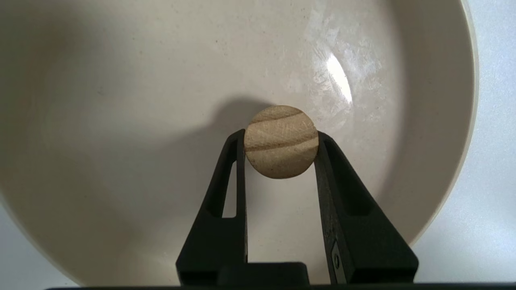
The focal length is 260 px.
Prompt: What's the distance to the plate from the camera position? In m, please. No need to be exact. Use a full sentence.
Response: The plate lies at roughly 0.13 metres from the camera.

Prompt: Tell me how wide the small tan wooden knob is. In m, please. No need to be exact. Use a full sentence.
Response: The width of the small tan wooden knob is 0.03 metres.

